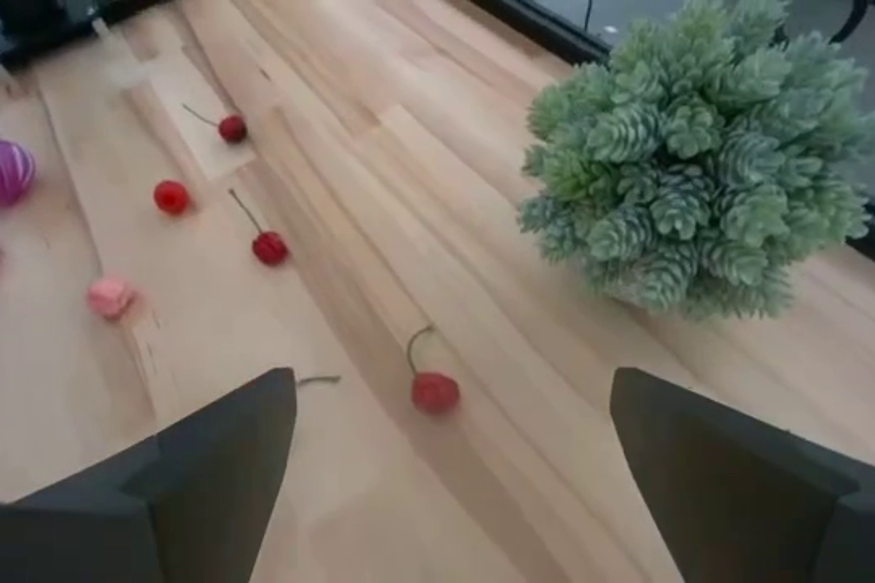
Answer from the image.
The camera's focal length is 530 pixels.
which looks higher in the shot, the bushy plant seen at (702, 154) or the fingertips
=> the bushy plant seen at (702, 154)
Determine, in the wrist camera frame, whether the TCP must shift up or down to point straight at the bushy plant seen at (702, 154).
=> up
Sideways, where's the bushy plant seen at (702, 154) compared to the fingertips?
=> right by 9.9 centimeters
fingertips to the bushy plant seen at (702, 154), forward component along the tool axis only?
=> 10.9 centimeters
